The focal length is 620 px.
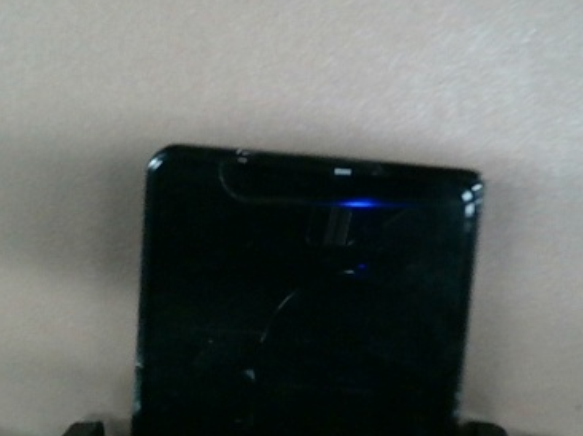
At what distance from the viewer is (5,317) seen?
15.2 centimetres

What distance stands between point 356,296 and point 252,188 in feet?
0.102

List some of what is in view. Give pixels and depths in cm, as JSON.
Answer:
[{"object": "long slim black phone", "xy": [306, 357], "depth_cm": 13.0}]

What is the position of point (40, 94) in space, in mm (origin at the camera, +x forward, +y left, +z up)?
(145, 57, 28)

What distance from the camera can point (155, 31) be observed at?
14.0cm

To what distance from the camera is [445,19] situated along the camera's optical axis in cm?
13.2

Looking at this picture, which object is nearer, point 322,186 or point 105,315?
point 322,186

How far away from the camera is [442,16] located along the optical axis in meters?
0.132

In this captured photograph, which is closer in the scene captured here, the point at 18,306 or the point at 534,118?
the point at 534,118

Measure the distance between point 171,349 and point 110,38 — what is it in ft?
0.232

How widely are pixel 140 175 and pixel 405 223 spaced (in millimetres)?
62

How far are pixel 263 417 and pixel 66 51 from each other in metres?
0.093

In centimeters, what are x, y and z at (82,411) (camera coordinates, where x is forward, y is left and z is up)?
(15.3, 5.1, -4.7)

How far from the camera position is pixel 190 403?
13.5cm

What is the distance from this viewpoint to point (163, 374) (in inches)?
5.35

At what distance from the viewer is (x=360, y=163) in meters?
0.127

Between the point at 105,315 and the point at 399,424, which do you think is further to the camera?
the point at 105,315

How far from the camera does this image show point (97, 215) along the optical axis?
147 millimetres
